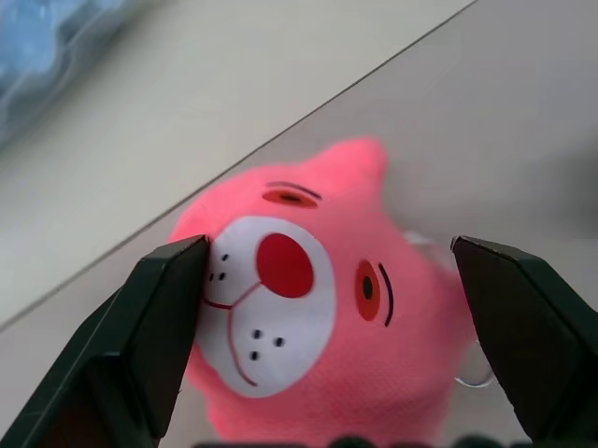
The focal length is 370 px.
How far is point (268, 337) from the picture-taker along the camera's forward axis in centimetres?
8.5

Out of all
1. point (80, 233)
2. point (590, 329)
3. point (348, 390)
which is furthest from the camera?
point (80, 233)

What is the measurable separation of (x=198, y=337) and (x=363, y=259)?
46 mm

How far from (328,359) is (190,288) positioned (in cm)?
3.7

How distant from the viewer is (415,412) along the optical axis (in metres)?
0.088

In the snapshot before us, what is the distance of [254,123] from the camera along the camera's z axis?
175mm

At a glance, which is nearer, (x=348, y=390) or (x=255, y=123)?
(x=348, y=390)

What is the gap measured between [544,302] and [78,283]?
15.5 centimetres

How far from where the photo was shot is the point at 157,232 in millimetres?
154

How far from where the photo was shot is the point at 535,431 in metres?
0.067

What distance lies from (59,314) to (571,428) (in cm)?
16.1

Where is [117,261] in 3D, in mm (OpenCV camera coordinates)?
(-74, 15, 150)

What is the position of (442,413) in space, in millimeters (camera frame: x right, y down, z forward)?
(38, 49, 95)

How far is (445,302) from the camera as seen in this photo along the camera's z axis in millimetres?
99

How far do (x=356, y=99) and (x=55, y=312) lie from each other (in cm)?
16.0

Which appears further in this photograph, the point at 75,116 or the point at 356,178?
the point at 75,116

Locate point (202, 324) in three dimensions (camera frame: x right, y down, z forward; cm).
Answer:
(-2.4, 2.5, 9.3)

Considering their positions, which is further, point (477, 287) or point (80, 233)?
point (80, 233)

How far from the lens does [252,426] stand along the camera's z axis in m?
0.088

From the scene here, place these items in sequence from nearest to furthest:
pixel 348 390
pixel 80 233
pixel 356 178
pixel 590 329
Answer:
1. pixel 590 329
2. pixel 348 390
3. pixel 356 178
4. pixel 80 233

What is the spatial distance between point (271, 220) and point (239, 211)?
0.036ft

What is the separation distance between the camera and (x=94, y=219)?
6.19 inches

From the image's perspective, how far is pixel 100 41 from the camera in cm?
18.3
